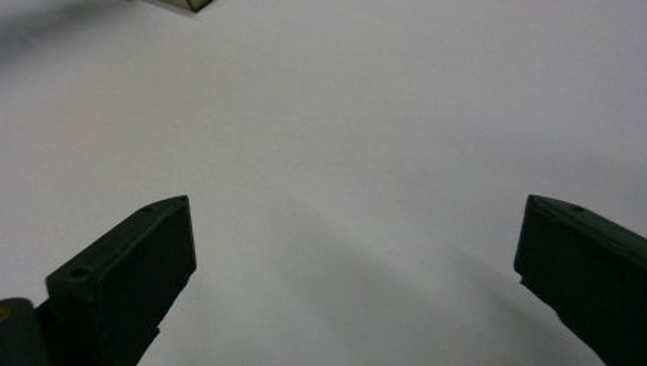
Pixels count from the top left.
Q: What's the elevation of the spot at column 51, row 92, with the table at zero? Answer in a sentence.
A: The spot at column 51, row 92 is 0 cm above the table.
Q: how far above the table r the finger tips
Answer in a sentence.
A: The fingertips are 2 cm off the table.
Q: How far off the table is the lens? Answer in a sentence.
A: The lens's height over the table is 12 cm.
